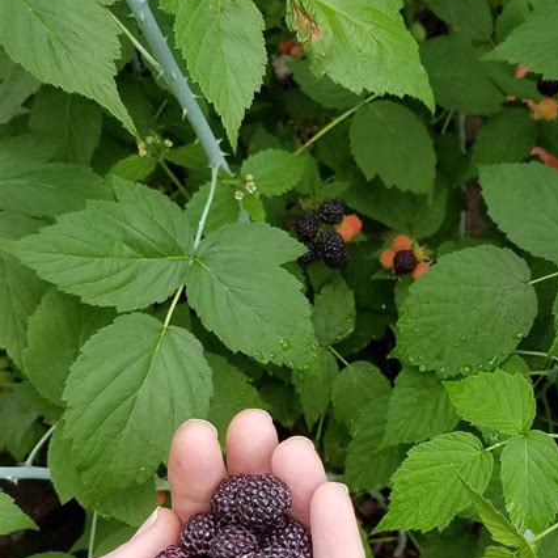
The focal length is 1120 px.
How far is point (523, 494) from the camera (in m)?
0.298
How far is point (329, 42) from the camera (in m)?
0.305
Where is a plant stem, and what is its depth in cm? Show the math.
Location: (334, 123)
Edges: (294, 153), (376, 94)
Span in the image = sqrt((376 - 294)**2 + (153 - 94)**2) = 101 px
Actual span ~ 3.8 cm
Distance from the camera = focal length * actual span / span in the image = 1120 * 3.8 / 101 = 42.1 cm
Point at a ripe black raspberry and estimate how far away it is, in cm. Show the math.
Location: (252, 501)
Edges: (211, 502), (290, 499)
Span in the image = sqrt((290 - 211)**2 + (502 - 499)**2) = 79 px
Actual span ~ 2.3 cm
Distance from the camera = focal length * actual span / span in the image = 1120 * 2.3 / 79 = 32.6 cm
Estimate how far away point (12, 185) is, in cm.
36.9
